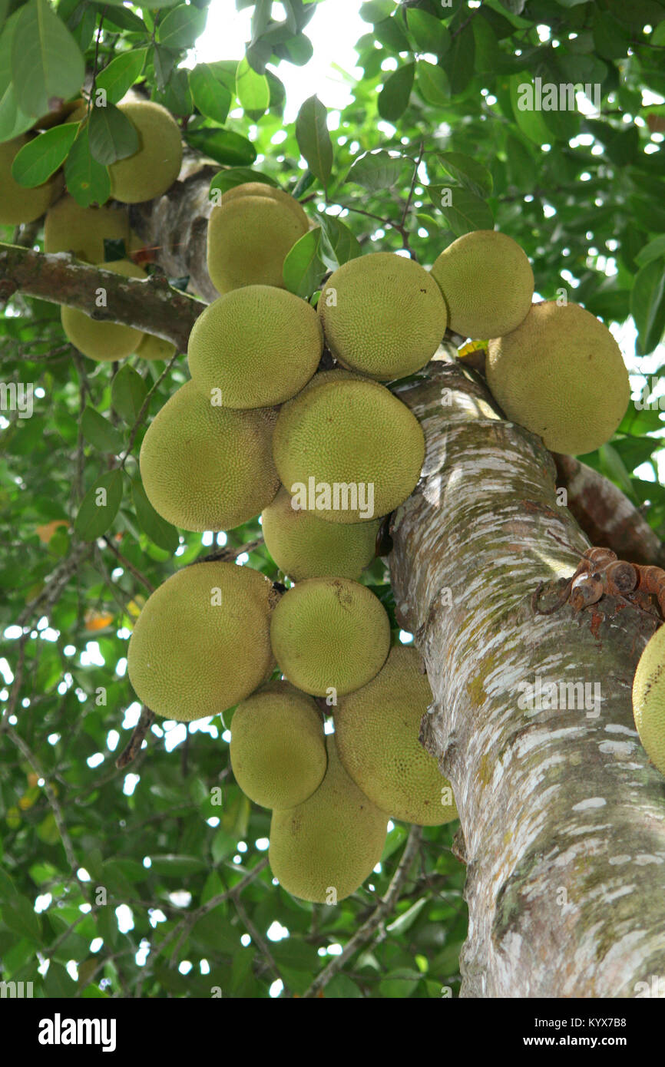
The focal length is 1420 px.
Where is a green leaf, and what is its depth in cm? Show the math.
Position in the image: (315, 139)
Edge pixels: (309, 97), (323, 186)
Size in the image = √((323 − 309)² + (186 − 97)²) = 90 px
Actual size ≈ 15.6 cm
Distance = focal length × actual size / size in the image = 1420 × 15.6 / 90 = 246.1 cm
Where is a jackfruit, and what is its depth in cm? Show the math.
Position in the image: (393, 743)
Edge pixels: (391, 649), (412, 821)
Size in the image = √((412 − 391)² + (821 − 649)²) = 173 px
Actual size ≈ 29.1 cm
Distance = focal length × actual size / size in the image = 1420 × 29.1 / 173 = 238.9 cm
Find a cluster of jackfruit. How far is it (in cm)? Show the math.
Position in the image: (315, 545)
Edge pixels: (278, 193), (315, 897)
Size in the image = √((315 − 278)² + (897 − 193)²) = 705 px
Actual size ≈ 117.3 cm
Distance = focal length × actual size / size in the image = 1420 × 117.3 / 705 = 236.3 cm
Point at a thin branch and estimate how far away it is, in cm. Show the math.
Position in the image: (372, 918)
Edge pixels: (311, 996), (421, 830)
Size in the image = √((421 − 311)² + (996 − 830)²) = 199 px
Actual size ≈ 42.3 cm
Distance = focal length × actual size / size in the image = 1420 × 42.3 / 199 = 301.8 cm
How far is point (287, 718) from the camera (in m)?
2.39
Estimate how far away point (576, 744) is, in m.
1.64
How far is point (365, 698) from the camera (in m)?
2.40
